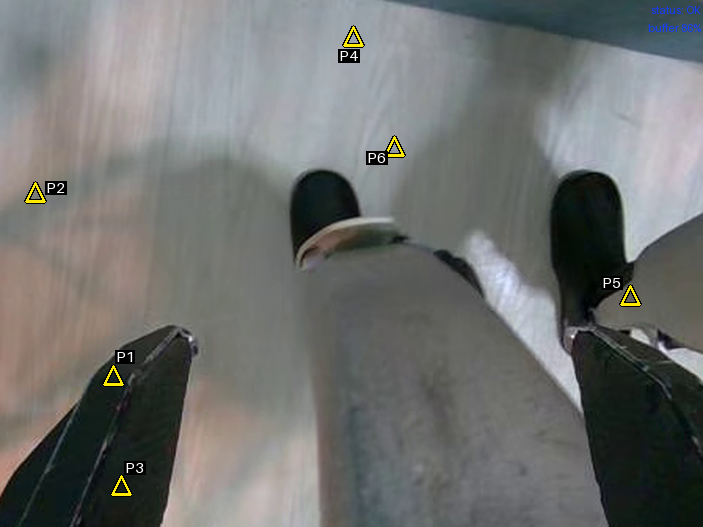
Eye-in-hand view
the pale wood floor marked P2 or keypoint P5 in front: keypoint P5
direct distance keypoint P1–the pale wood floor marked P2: 61 centimeters
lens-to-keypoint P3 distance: 8 centimeters
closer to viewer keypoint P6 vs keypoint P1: keypoint P1
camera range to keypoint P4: 61 centimeters
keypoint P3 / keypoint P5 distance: 51 centimeters
